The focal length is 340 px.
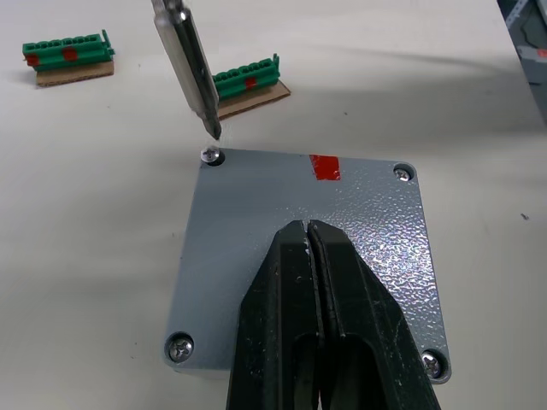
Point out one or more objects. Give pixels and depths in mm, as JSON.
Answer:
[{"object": "lid", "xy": [257, 222], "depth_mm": 104}]

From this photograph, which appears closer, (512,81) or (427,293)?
(427,293)

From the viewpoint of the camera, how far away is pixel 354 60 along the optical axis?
23.9 centimetres

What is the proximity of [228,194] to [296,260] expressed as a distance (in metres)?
0.039

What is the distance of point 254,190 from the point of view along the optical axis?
110 mm

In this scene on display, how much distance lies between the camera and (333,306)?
2.51 inches

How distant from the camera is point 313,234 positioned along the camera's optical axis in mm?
96

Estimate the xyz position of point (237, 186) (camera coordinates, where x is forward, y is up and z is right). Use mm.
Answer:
(110, 6, -12)

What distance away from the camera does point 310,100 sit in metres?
0.216

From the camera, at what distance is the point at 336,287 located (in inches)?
2.67

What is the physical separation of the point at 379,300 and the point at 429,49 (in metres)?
0.246

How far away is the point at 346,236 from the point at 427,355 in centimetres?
3.6

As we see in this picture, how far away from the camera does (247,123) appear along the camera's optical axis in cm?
20.1

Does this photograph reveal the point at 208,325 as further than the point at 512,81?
No

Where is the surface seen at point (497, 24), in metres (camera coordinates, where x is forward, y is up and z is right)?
(0.268, 0.146, 0.182)

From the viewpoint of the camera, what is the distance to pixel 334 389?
6.4 cm
